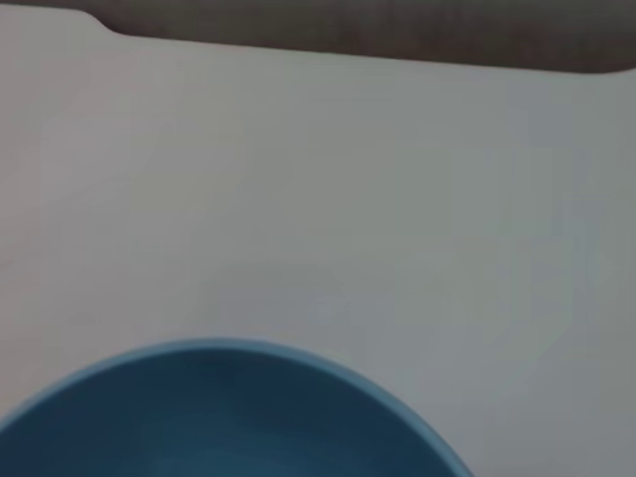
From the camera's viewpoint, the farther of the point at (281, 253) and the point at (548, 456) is the point at (281, 253).
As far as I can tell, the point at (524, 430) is 0.317 meters from the camera.
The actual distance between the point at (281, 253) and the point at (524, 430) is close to 0.143 meters.
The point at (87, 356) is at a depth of 0.375 meters.
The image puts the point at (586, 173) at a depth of 0.409 meters.
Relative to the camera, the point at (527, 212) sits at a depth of 0.397 meters.
